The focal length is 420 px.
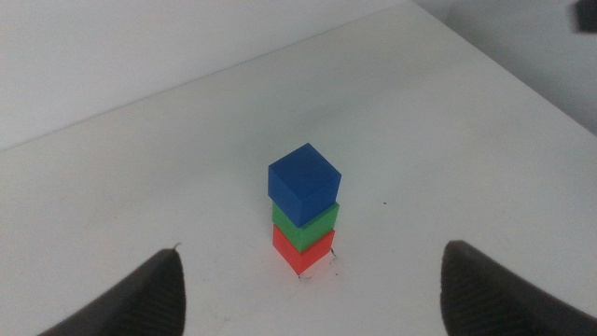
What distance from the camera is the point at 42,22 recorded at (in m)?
0.50

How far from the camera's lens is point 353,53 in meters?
0.73

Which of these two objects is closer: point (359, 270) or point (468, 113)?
point (359, 270)

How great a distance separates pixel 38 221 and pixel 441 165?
0.53 m

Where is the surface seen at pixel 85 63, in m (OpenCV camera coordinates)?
(-0.290, -0.143, 0.565)

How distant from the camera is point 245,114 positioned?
25.23 inches

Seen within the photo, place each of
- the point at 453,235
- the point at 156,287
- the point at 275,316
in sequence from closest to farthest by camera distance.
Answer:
the point at 156,287, the point at 275,316, the point at 453,235

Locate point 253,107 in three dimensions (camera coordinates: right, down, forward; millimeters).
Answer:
(-77, -96, 649)

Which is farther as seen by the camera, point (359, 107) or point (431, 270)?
point (359, 107)

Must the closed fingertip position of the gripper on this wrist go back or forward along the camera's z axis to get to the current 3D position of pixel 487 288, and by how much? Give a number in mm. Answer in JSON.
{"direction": "back", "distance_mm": 27}

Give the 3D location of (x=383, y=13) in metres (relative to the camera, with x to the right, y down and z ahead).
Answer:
(0.154, -0.299, 0.807)

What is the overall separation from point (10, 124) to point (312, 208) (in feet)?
1.44

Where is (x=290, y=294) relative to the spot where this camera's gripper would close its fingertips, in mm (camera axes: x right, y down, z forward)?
(-18, 112, 358)

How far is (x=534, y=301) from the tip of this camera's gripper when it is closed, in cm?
5.5

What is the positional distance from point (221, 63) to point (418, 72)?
0.33 m

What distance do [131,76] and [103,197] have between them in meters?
0.19

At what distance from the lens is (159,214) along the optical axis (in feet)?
1.75

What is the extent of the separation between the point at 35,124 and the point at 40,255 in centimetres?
19.6

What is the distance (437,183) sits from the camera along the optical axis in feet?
1.89

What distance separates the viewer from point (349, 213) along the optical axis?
0.54 metres

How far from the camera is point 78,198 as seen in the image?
54.3cm

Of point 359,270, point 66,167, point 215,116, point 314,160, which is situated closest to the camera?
point 314,160

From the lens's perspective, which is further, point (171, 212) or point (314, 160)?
point (171, 212)

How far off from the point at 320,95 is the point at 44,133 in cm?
40.6

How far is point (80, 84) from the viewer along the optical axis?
1.908 ft

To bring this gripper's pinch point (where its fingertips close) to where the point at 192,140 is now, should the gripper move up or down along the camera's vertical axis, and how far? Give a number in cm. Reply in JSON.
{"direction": "up", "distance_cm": 7.1}

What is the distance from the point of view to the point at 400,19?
2.621ft
